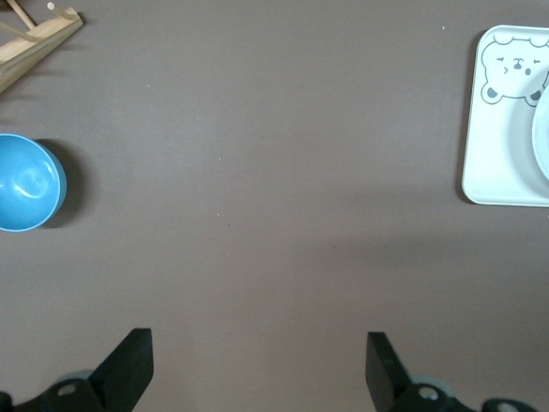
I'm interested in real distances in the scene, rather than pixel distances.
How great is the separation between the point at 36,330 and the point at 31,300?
0.165 ft

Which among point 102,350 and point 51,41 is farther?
point 102,350

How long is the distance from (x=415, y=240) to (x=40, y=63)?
2.054 ft

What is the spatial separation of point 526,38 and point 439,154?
213 millimetres

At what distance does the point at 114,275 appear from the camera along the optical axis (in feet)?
1.89

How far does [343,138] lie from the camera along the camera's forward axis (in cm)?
55.7

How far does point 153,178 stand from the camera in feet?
1.84

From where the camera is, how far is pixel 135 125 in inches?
21.69

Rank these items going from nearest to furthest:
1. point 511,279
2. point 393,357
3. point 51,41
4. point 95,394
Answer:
point 95,394 < point 393,357 < point 51,41 < point 511,279

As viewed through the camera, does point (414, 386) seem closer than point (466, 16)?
Yes

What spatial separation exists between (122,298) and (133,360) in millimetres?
496

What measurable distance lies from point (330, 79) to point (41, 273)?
0.54 meters

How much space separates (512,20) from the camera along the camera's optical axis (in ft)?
1.78

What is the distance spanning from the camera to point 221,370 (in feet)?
1.96

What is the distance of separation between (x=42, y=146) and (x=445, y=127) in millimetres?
588

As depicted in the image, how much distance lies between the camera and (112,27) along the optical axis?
536 mm

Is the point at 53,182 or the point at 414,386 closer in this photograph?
the point at 414,386

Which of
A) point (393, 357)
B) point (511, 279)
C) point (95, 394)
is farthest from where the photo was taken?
point (511, 279)

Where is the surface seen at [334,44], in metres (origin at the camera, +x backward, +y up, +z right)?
(-0.542, 0.240, 0.090)

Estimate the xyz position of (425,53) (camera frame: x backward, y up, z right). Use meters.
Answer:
(-0.545, 0.230, 0.228)

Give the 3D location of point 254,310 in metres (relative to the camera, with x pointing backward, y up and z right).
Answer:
(-0.586, -0.169, -0.032)

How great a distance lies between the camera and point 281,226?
22.48 inches

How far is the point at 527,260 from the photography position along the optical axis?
1.914 feet
